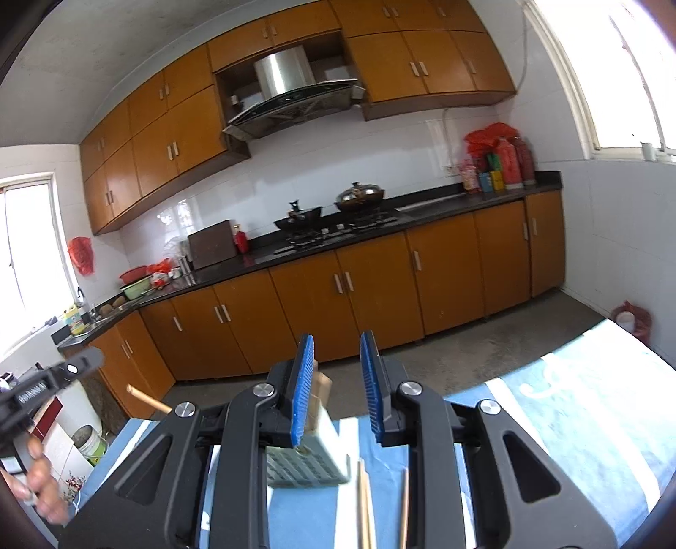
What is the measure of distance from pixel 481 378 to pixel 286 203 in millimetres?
1681

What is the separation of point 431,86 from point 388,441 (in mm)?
1777

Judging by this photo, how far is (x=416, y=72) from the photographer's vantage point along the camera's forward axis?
1205 millimetres

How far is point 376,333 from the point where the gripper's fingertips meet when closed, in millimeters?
1417

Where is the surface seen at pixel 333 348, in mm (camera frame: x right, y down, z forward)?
(-25, 446, 1532)

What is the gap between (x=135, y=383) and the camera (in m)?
1.270

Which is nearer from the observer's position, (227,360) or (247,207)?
(227,360)

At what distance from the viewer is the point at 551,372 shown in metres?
0.321

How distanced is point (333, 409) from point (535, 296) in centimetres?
146.3

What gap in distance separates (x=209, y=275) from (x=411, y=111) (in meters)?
1.807

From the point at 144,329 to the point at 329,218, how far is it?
1606 mm

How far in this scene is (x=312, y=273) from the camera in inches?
54.75

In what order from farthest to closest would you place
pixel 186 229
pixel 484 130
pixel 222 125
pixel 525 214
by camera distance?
pixel 186 229, pixel 484 130, pixel 222 125, pixel 525 214

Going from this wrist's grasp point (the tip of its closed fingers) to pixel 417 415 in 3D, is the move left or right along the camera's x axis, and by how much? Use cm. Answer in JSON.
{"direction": "right", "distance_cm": 2.2}

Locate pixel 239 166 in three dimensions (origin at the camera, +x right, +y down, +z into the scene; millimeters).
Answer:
(-746, -822, 1773)

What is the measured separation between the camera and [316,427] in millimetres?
233

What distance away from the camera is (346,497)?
0.254m

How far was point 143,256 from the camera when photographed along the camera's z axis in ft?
6.604

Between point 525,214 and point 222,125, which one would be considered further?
point 222,125

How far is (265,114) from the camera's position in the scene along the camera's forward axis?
1281 mm

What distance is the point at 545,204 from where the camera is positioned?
3.941 ft

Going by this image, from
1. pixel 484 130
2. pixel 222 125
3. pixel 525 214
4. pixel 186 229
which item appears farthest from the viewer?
pixel 186 229

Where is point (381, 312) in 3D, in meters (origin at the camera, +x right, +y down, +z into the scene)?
(0.248, 0.213, 1.449)

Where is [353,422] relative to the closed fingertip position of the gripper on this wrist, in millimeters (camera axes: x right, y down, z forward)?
(26, 214, 263)

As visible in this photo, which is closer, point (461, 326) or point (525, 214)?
point (525, 214)

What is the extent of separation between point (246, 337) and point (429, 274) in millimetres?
1146

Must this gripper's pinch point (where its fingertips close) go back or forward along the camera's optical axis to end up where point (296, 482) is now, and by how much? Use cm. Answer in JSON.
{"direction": "forward", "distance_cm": 15.3}
